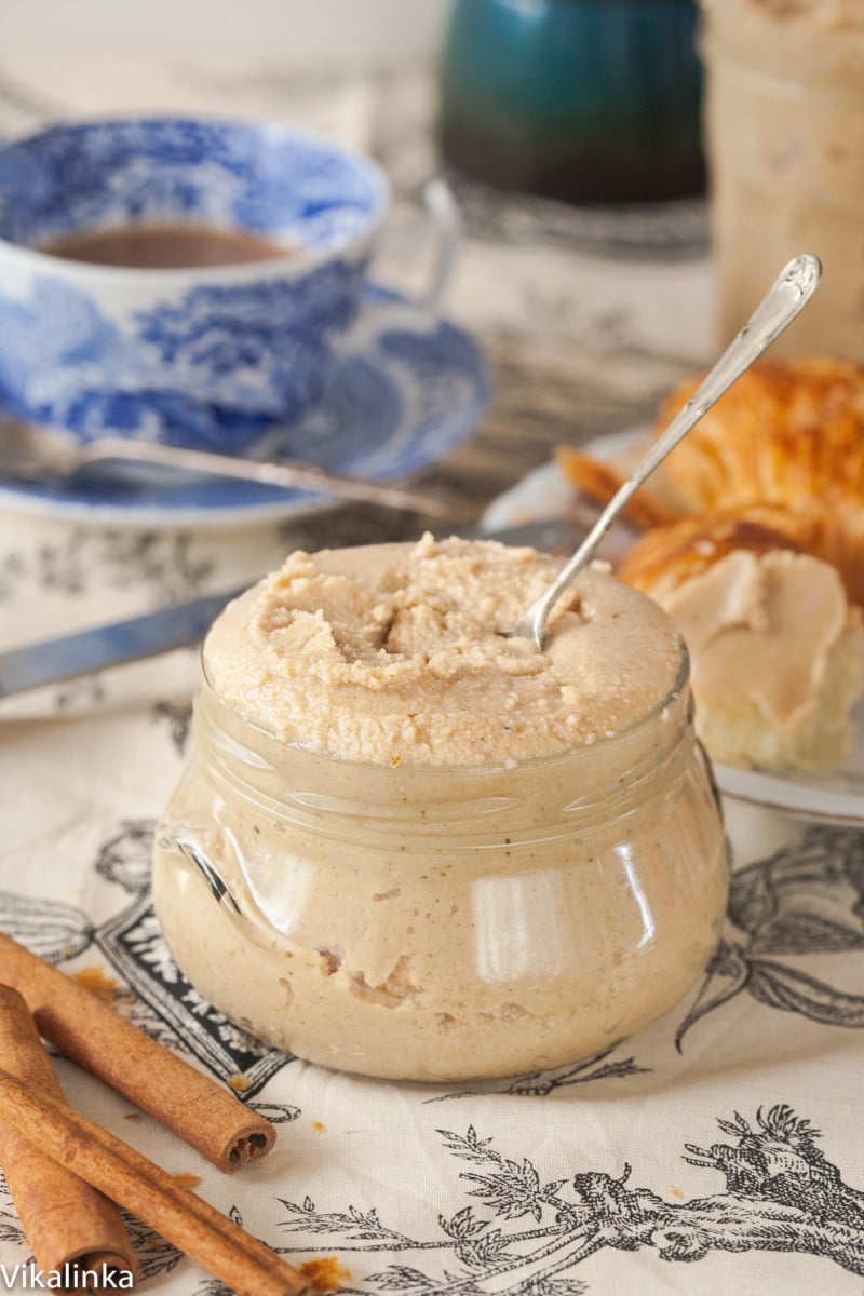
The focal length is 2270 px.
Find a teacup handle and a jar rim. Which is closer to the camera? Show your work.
Teacup handle: pixel (441, 239), depth ≈ 62.4 cm
Jar rim: pixel (466, 766), depth ≈ 32.8 cm
Depths: 32.8 < 62.4
Closer: jar rim
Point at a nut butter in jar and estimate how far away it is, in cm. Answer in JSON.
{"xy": [441, 817], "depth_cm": 33.2}
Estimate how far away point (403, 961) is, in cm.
33.6
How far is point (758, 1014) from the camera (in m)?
0.372
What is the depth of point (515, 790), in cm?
33.1
